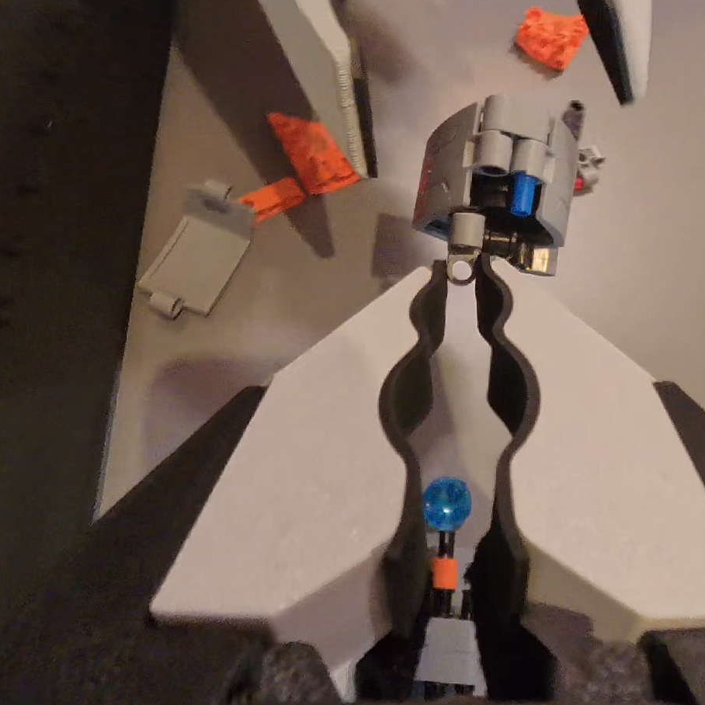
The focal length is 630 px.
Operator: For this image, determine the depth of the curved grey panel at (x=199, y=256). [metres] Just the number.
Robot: 0.224
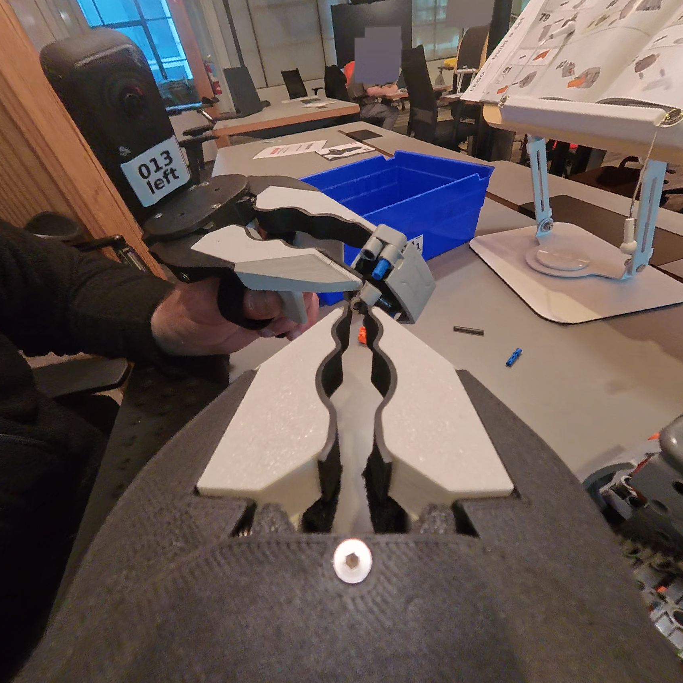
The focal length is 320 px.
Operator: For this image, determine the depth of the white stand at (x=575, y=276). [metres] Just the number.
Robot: 0.372
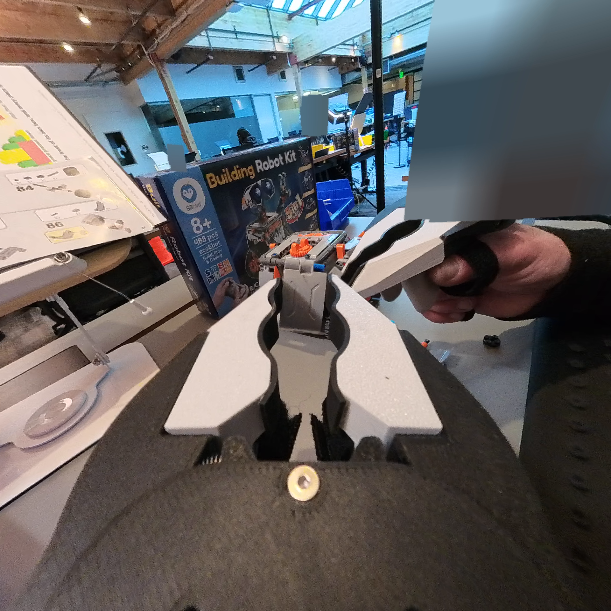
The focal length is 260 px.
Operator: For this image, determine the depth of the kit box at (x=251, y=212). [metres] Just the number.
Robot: 0.429
